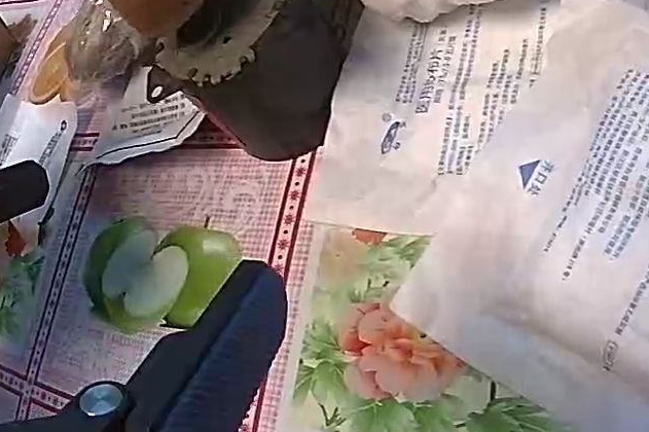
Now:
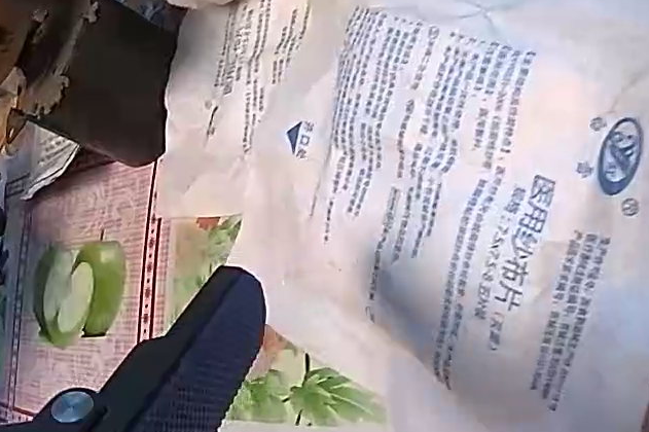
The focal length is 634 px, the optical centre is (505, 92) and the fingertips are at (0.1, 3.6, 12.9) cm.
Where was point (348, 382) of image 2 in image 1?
[542, 411]
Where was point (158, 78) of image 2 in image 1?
[325, 77]
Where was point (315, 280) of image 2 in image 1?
[530, 311]
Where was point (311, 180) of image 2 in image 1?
[545, 216]
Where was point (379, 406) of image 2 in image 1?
out of view
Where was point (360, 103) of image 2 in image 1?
[640, 157]
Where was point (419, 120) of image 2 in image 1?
out of view
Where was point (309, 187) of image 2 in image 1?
[541, 223]
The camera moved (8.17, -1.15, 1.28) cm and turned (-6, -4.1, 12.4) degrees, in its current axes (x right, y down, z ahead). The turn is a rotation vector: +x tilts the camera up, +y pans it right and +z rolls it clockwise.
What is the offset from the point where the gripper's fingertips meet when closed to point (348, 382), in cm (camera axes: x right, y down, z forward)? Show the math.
Same point in image 1: (542, 411)
Lens distortion: too large to triangulate
Depth by eye ≈ 15.6 cm
Right of the camera ≈ -4.3 cm
Down from the camera ≈ 7.9 cm
From the fingertips = (right, down, depth) − fingertips = (-4.3, 7.9, 15.6) − (0.1, 3.6, 12.9) = (-4.4, 4.3, 2.7) cm
Is that point where the fingertips would close? no
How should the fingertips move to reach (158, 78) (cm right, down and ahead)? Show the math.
Same point in image 1: (325, 77)
Lens distortion: too large to triangulate
Depth by eye ≈ 21.5 cm
Right of the camera ≈ -13.1 cm
Down from the camera ≈ -0.5 cm
From the fingertips = (right, down, depth) − fingertips = (-13.1, -0.5, 21.5) − (0.1, 3.6, 12.9) = (-13.2, -4.1, 8.6) cm
Is that point where the fingertips would close? no
